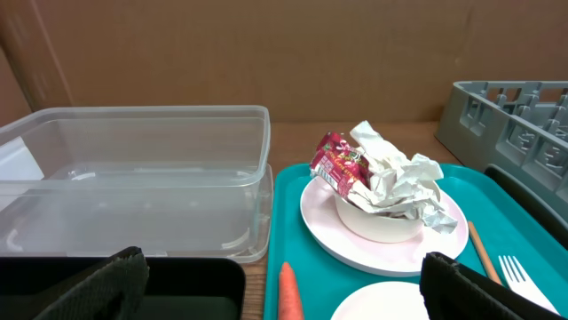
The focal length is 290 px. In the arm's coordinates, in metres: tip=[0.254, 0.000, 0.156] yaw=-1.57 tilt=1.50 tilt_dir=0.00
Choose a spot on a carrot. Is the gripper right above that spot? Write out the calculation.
Carrot: pixel (290, 292)
Going straight down, the gripper lands: below the picture
Error right in the picture ≈ 0.007 m
Error up in the picture ≈ 0.090 m
Picture right, in the arm's axes = (cos(yaw), sin(yaw)) = (cos(-1.57), sin(-1.57)) = (0.001, -1.000)
Picture up, in the arm's axes = (-sin(yaw), cos(yaw)) = (1.000, 0.001)
Move = error right × picture right + error up × picture up = 0.007 × (0.001, -1.000) + 0.090 × (1.000, 0.001) = (0.090, -0.007) m
Goal = tip + move = (0.254, 0.000) + (0.090, -0.007) = (0.344, -0.007) m
Length of the move = √(0.090² + (-0.007)²) = 0.090 m
Lined up (within 0.02 m)? 0.090 ≥ 0.02, so no
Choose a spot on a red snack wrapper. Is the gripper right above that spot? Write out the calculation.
Red snack wrapper: pixel (340, 164)
Going straight down, the gripper lands: below the picture
Error right in the picture ≈ 0.064 m
Error up in the picture ≈ 0.213 m
Picture right, in the arm's axes = (cos(yaw), sin(yaw)) = (cos(-1.57), sin(-1.57)) = (0.001, -1.000)
Picture up, in the arm's axes = (-sin(yaw), cos(yaw)) = (1.000, 0.001)
Move = error right × picture right + error up × picture up = 0.064 × (0.001, -1.000) + 0.213 × (1.000, 0.001) = (0.213, -0.064) m
Goal = tip + move = (0.254, 0.000) + (0.213, -0.064) = (0.467, -0.064) m
Length of the move = √(0.213² + (-0.064)²) = 0.222 m
Lined up (within 0.02 m)? 0.222 ≥ 0.02, so no
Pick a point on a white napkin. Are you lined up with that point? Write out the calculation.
White napkin: pixel (399, 196)
Going straight down, the gripper lands: below the picture
Error right in the picture ≈ 0.107 m
Error up in the picture ≈ 0.146 m
Picture right, in the arm's axes = (cos(yaw), sin(yaw)) = (cos(-1.57), sin(-1.57)) = (0.001, -1.000)
Picture up, in the arm's axes = (-sin(yaw), cos(yaw)) = (1.000, 0.001)
Move = error right × picture right + error up × picture up = 0.107 × (0.001, -1.000) + 0.146 × (1.000, 0.001) = (0.146, -0.107) m
Goal = tip + move = (0.254, 0.000) + (0.146, -0.107) = (0.400, -0.107) m
Length of the move = √(0.146² + (-0.107)²) = 0.181 m
Lined up (within 0.02 m)? 0.181 ≥ 0.02, so no
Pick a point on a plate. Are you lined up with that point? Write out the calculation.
Plate: pixel (383, 259)
Going straight down, the gripper lands: below the picture
Error right in the picture ≈ 0.102 m
Error up in the picture ≈ 0.135 m
Picture right, in the arm's axes = (cos(yaw), sin(yaw)) = (cos(-1.57), sin(-1.57)) = (0.001, -1.000)
Picture up, in the arm's axes = (-sin(yaw), cos(yaw)) = (1.000, 0.001)
Move = error right × picture right + error up × picture up = 0.102 × (0.001, -1.000) + 0.135 × (1.000, 0.001) = (0.135, -0.102) m
Goal = tip + move = (0.254, 0.000) + (0.135, -0.102) = (0.389, -0.102) m
Length of the move = √(0.135² + (-0.102)²) = 0.169 m
Lined up (within 0.02 m)? 0.169 ≥ 0.02, so no
